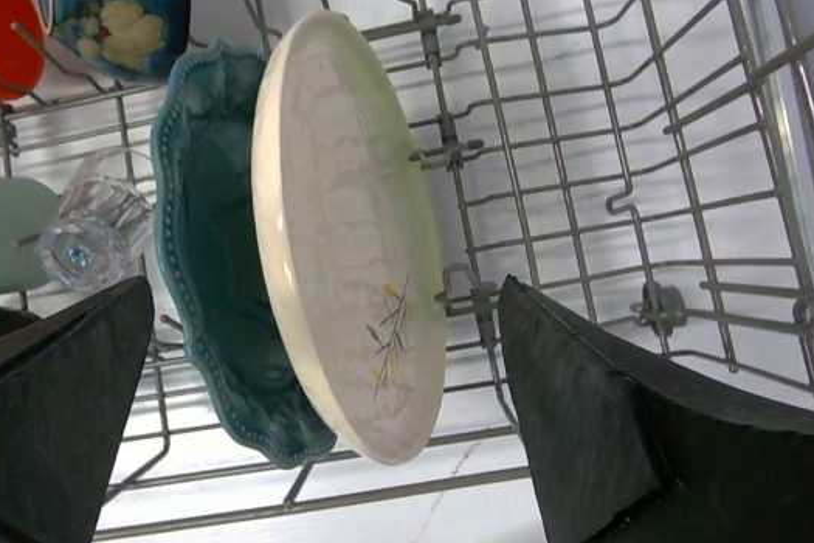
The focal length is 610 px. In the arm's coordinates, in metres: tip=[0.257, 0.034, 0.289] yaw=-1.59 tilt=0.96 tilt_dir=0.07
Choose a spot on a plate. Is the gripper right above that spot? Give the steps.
Plate: at (348, 236)
Going straight down, the gripper lands at: (369, 281)
Gap right in the image ≈ -0.008 m
Gap up in the image ≈ 0.019 m
Image right, in the arm's axes = (cos(yaw), sin(yaw)) = (cos(-1.59), sin(-1.59)) = (-0.019, -1.000)
Image up, in the arm's axes = (-sin(yaw), cos(yaw)) = (1.000, -0.019)
Move = gap right × image right + gap up × image up = -0.008 × (-0.019, -1.000) + 0.019 × (1.000, -0.019) = (0.019, 0.008) m
Goal = tip + move = (0.257, 0.034) + (0.019, 0.008) = (0.276, 0.042) m
Distance to move = √(0.019² + 0.008²) = 0.021 m
Lined up (within 0.02 m)? 0.021 ≥ 0.02, so no
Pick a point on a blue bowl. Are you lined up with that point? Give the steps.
Blue bowl: at (202, 129)
Going straight down, the gripper lands at: (369, 281)
Gap right in the image ≈ -0.075 m
Gap up in the image ≈ 0.068 m
Image right, in the arm's axes = (cos(yaw), sin(yaw)) = (cos(-1.59), sin(-1.59)) = (-0.019, -1.000)
Image up, in the arm's axes = (-sin(yaw), cos(yaw)) = (1.000, -0.019)
Move = gap right × image right + gap up × image up = -0.075 × (-0.019, -1.000) + 0.068 × (1.000, -0.019) = (0.069, 0.074) m
Goal = tip + move = (0.257, 0.034) + (0.069, 0.074) = (0.326, 0.108) m
Distance to move = √(0.069² + 0.074²) = 0.101 m
Lined up (within 0.02 m)? 0.101 ≥ 0.02, so no
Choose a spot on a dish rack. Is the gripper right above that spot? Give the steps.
Dish rack: at (599, 101)
Going straight down, the gripper lands at: (369, 281)
Gap right in the image ≈ 0.141 m
Gap up in the image ≈ 0.117 m
Image right, in the arm's axes = (cos(yaw), sin(yaw)) = (cos(-1.59), sin(-1.59)) = (-0.019, -1.000)
Image up, in the arm's axes = (-sin(yaw), cos(yaw)) = (1.000, -0.019)
Move = gap right × image right + gap up × image up = 0.141 × (-0.019, -1.000) + 0.117 × (1.000, -0.019) = (0.114, -0.143) m
Goal = tip + move = (0.257, 0.034) + (0.114, -0.143) = (0.371, -0.109) m
Distance to move = √(0.114² + (-0.143)²) = 0.183 m
Lined up (within 0.02 m)? 0.183 ≥ 0.02, so no
